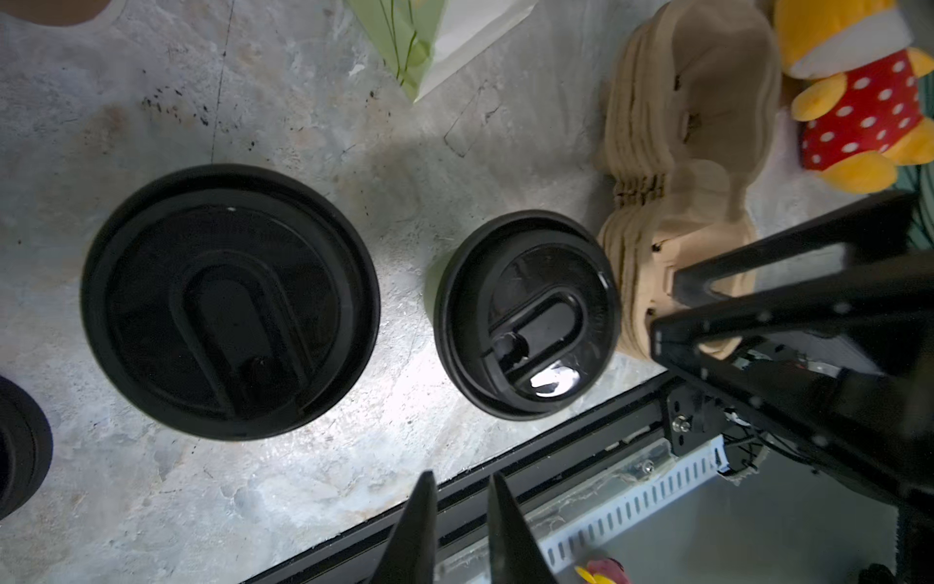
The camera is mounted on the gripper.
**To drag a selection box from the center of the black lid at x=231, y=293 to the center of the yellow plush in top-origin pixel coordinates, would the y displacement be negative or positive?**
Negative

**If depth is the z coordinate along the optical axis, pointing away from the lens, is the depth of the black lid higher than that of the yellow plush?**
No

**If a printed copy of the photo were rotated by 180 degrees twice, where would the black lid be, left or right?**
Left

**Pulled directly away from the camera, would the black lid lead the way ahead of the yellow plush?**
No

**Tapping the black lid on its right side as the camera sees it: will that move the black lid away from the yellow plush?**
Yes

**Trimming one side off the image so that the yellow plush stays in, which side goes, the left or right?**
Left

